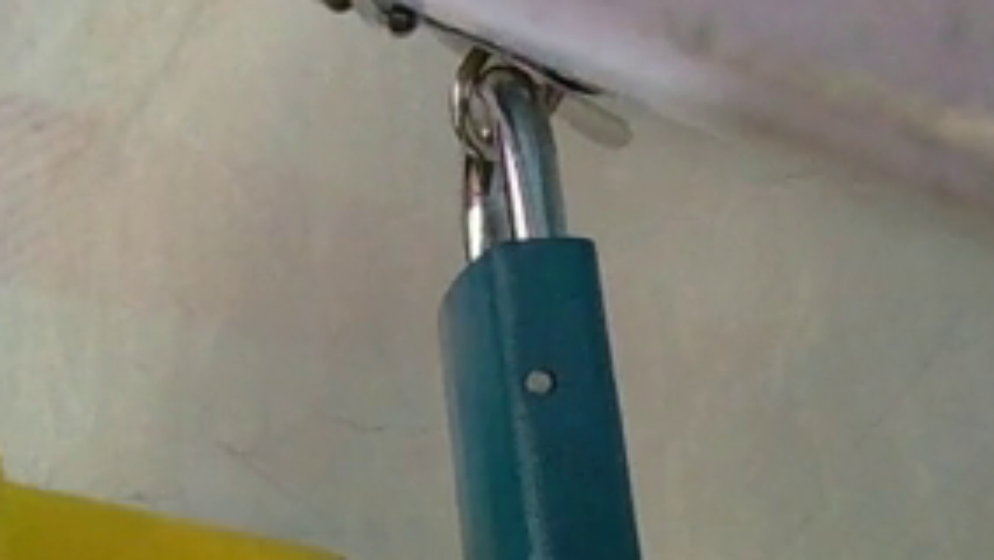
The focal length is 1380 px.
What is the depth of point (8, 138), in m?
0.434
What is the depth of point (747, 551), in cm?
14.5
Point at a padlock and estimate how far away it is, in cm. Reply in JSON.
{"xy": [537, 435], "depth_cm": 9.1}
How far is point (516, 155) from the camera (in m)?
0.098
